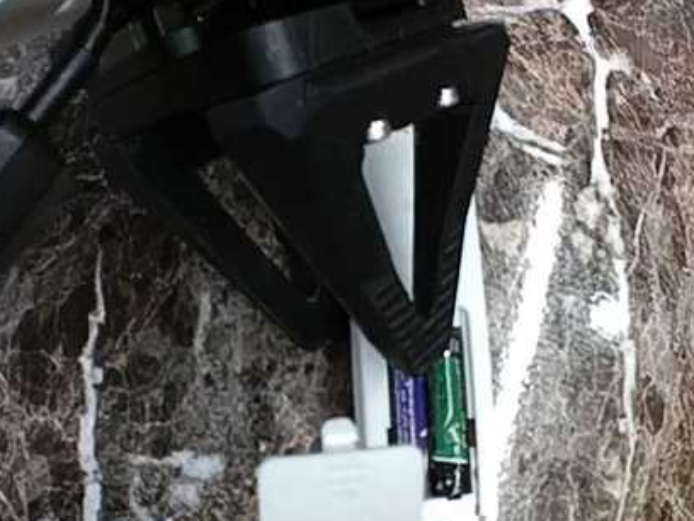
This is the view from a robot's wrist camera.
Question: Farther one, point column 369, row 518 or point column 417, row 106?
a: point column 417, row 106 b: point column 369, row 518
Answer: a

Question: Measure how far point column 89, row 406 and point column 369, row 518 are from each other.
a: 0.05 m b: 0.11 m
Answer: b

Question: From the viewpoint of this shot, is point column 550, row 429 under 0.38 m away?
a: Yes b: No
Answer: a

Question: Which of point column 432, row 45 or point column 55, row 368 is the shorter distance from the camera?
a: point column 55, row 368 b: point column 432, row 45
Answer: b

Question: Give me the depth of point column 50, row 406.
a: 0.15 m b: 0.29 m
Answer: a

Question: If I'm looking through this camera, how far away is point column 89, row 406?
a: 0.16 m b: 0.04 m c: 0.08 m d: 0.30 m
Answer: a

